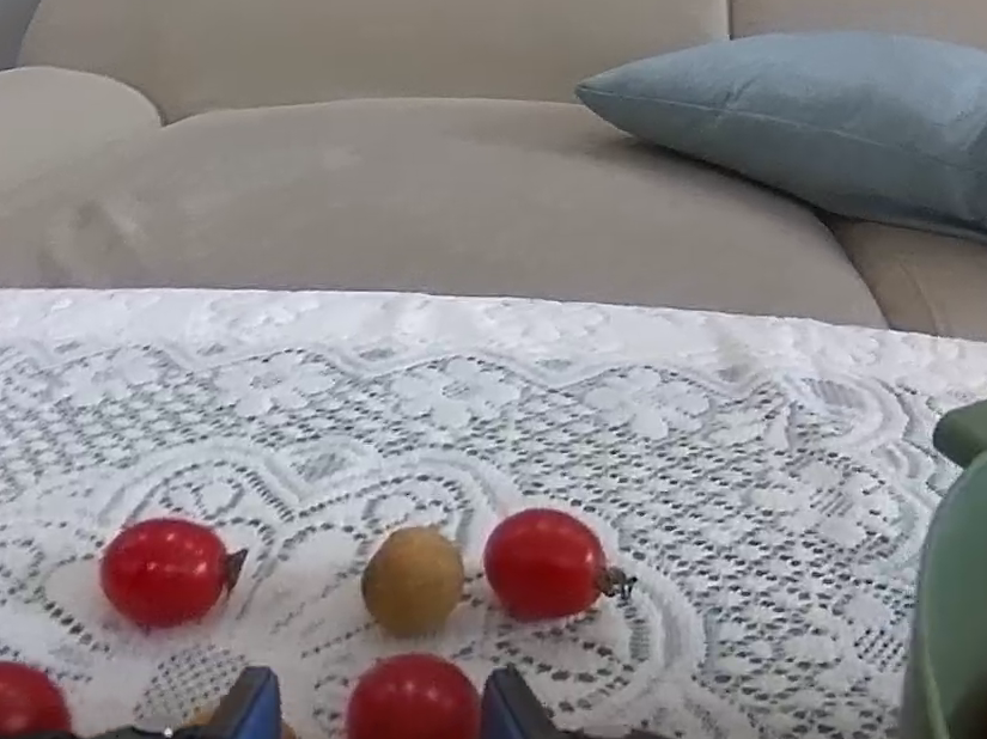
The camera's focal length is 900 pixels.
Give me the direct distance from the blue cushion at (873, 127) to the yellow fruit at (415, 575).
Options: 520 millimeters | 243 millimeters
520 millimeters

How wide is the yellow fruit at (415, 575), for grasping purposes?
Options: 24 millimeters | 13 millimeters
24 millimeters

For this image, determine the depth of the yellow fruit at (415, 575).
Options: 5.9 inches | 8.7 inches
8.7 inches

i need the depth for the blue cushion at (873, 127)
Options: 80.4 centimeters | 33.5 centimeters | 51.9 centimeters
51.9 centimeters

